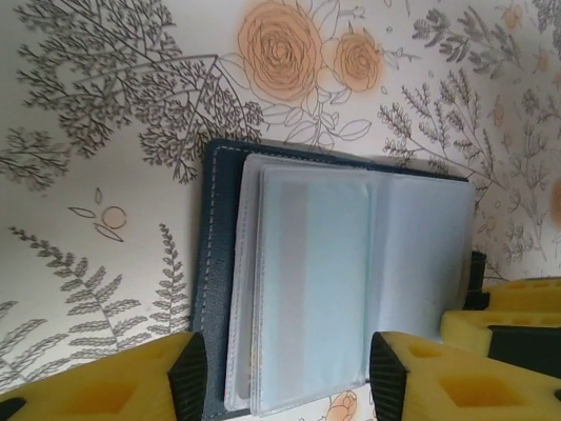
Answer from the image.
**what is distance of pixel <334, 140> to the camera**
Approx. 18.0 cm

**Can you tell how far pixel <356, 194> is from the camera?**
Approx. 17.7 cm

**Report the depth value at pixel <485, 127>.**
Approx. 24.5 cm

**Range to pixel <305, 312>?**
Approx. 16.6 cm

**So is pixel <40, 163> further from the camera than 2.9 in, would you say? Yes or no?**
Yes

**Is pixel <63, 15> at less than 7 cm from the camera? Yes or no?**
No

